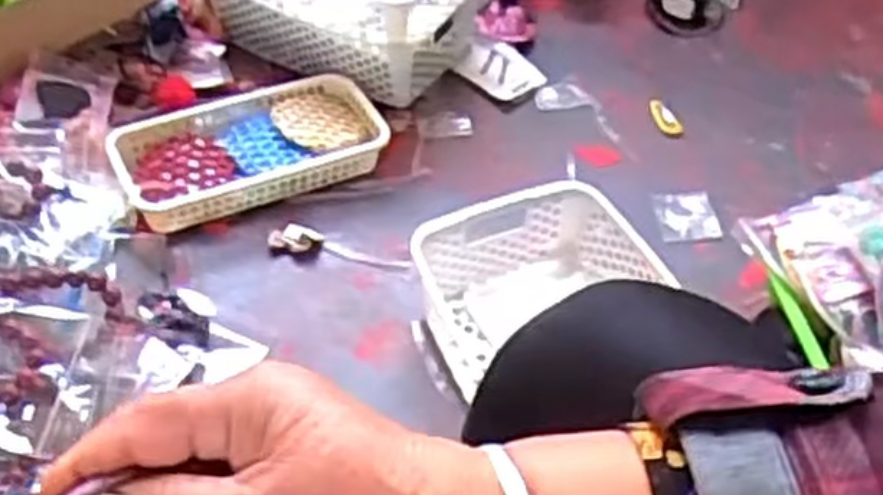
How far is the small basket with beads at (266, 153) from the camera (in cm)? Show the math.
Edge pixels: (123, 189), (380, 112)
Physical span: about 27.6 cm
Span in pixels = sqrt((380 - 123)^2 + (189 - 112)^2) = 268 px
Focal length: about 1080 px
Depth = focal length * physical span / span in pixels = 1080 * 27.6 / 268 = 111.2 cm
